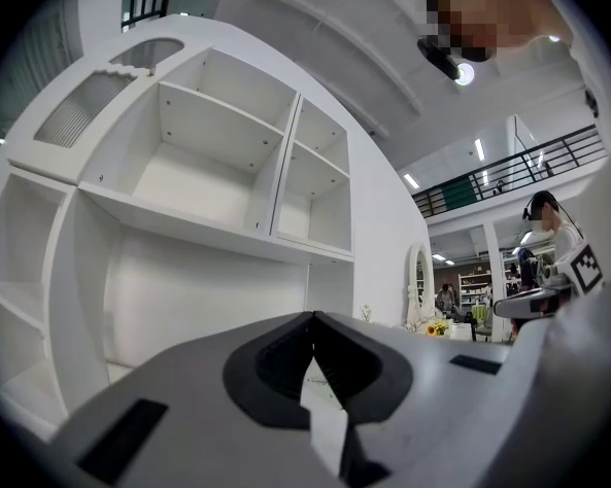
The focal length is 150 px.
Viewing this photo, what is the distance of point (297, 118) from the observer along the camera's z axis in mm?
425

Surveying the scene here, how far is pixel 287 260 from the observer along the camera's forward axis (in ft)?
1.918

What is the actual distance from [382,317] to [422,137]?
4486mm

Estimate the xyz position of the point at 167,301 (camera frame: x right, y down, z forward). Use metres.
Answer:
(-0.409, 0.174, 0.361)

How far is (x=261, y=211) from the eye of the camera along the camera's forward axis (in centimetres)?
36.4

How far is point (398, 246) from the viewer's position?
1198mm

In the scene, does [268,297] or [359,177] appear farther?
[359,177]

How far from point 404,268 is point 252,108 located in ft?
4.974

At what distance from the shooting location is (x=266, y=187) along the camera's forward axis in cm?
38.1

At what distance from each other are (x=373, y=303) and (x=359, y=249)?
350mm

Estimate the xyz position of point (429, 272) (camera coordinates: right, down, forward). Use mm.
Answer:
(1329, 318, 1405)

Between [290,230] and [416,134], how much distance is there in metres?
4.636

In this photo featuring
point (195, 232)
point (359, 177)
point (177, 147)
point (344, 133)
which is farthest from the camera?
point (359, 177)

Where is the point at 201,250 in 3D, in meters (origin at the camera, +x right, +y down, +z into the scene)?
(-0.331, 0.024, 0.443)

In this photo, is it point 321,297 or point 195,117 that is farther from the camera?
point 321,297

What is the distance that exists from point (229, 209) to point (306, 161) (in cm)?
31.0

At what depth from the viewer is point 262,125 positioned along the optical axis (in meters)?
0.350

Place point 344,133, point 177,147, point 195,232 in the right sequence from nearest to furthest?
point 195,232 → point 177,147 → point 344,133

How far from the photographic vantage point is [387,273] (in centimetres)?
103.0

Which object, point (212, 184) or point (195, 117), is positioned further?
point (212, 184)

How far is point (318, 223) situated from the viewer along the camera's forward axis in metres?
0.641

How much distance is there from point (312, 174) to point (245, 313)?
0.554 metres

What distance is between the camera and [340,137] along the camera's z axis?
63.6 cm
